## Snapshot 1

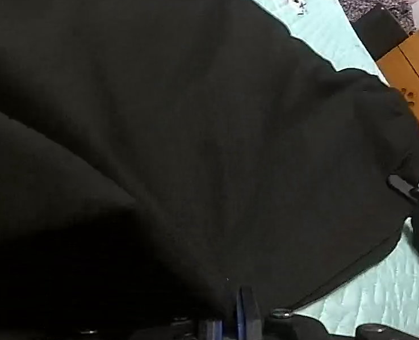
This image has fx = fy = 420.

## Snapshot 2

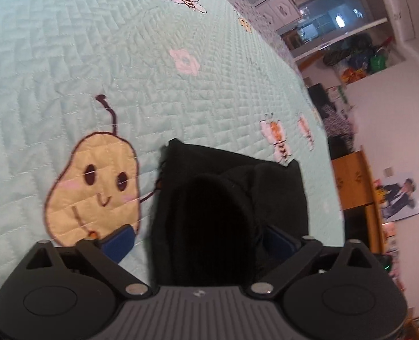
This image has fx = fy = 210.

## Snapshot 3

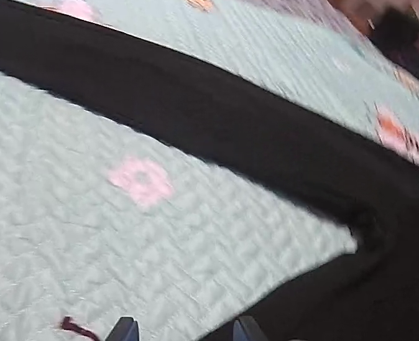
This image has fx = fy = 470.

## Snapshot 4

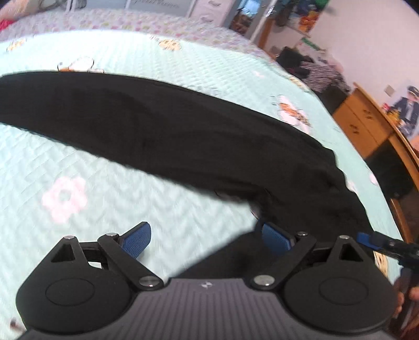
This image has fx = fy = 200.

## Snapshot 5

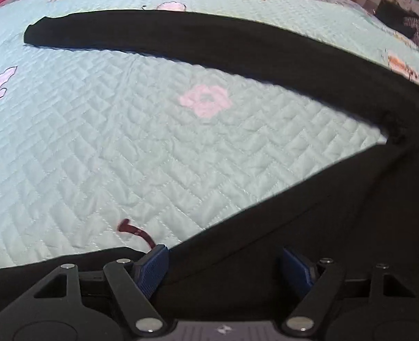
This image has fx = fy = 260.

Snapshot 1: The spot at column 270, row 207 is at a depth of 229 mm.
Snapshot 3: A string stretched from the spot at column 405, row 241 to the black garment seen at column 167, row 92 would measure 294 mm.
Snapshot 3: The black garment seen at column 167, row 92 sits 474 mm from the camera.
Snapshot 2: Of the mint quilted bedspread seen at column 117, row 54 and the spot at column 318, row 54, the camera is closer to the mint quilted bedspread seen at column 117, row 54.
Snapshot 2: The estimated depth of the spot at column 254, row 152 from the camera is 318 mm.
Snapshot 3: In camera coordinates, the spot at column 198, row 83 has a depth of 522 mm.
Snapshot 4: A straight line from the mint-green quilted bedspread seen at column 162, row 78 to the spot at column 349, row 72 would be 1847 mm long.
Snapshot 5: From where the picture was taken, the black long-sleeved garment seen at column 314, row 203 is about 185 mm away.
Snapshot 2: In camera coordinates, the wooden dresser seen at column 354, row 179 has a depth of 1270 mm.
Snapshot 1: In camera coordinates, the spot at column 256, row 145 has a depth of 245 mm.
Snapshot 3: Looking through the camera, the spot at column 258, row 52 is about 725 mm away.
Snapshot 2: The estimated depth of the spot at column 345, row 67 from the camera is 2184 mm.
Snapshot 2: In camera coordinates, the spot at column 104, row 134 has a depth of 144 mm.
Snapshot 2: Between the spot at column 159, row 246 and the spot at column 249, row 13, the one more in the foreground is the spot at column 159, row 246.
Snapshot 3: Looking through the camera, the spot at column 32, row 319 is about 230 mm away.
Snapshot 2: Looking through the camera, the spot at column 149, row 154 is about 172 mm away.
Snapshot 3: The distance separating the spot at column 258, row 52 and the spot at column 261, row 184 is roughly 362 mm.
